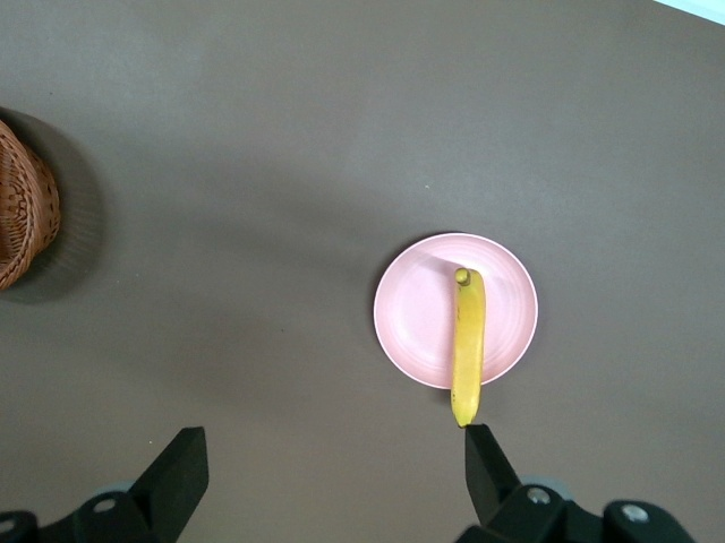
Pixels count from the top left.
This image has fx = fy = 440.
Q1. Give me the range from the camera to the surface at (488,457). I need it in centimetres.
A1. 12 centimeters.

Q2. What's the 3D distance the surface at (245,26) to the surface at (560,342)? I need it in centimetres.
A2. 54 centimeters.

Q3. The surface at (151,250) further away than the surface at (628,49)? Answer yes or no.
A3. Yes.

